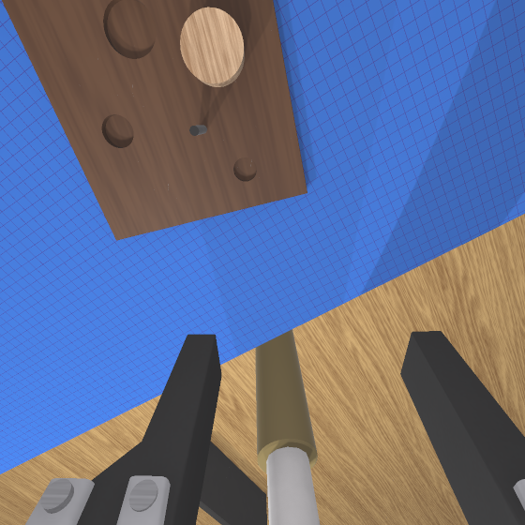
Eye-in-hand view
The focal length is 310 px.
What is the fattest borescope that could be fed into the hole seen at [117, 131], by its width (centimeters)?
3
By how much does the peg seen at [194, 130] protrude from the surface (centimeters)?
5
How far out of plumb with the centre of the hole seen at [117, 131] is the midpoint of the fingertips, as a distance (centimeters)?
14
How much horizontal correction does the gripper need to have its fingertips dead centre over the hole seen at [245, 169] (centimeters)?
3
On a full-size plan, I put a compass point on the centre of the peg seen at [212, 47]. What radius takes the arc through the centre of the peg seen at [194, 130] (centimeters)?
6
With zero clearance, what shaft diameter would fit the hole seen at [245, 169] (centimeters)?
2
